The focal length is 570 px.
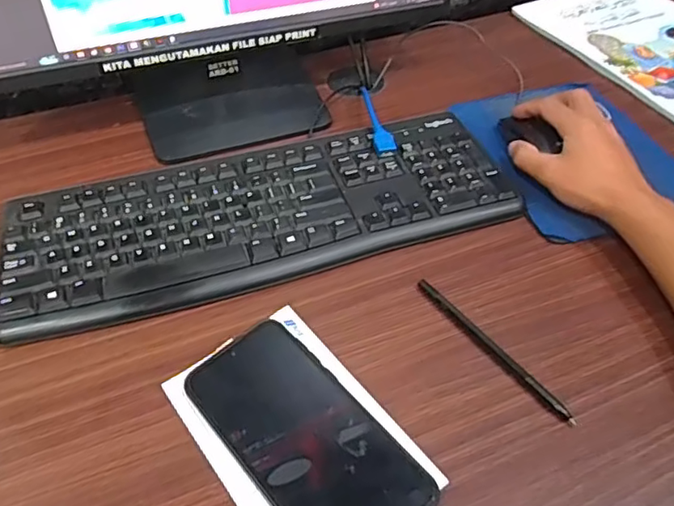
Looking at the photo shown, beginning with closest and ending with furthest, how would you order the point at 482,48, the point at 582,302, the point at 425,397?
1. the point at 425,397
2. the point at 582,302
3. the point at 482,48

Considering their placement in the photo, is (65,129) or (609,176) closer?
(609,176)

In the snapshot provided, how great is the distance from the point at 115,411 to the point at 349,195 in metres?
0.251

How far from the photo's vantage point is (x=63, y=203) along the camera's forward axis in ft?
1.595

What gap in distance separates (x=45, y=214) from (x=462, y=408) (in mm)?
369

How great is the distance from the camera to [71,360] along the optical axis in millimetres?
407

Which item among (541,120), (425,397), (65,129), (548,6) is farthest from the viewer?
(548,6)

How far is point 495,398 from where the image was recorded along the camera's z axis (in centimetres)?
40.1

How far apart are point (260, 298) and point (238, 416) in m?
0.099

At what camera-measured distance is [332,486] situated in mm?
346

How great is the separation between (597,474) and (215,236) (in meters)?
0.311

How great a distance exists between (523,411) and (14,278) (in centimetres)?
38.2

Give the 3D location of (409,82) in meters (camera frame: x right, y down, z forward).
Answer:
(0.095, -0.229, 0.743)

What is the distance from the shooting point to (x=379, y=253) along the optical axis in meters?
0.471

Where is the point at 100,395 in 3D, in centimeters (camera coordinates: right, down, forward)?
(-16.2, 9.5, 39.1)

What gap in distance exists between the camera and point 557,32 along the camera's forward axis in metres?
0.730

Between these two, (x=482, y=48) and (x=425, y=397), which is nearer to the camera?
(x=425, y=397)

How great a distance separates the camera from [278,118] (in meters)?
0.605

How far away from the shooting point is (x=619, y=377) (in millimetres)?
415

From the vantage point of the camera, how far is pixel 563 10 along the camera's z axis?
0.763 m

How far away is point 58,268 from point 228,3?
0.944 ft

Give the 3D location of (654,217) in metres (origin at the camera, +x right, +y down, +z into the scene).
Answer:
(0.241, -0.030, 0.447)

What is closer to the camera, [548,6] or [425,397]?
[425,397]
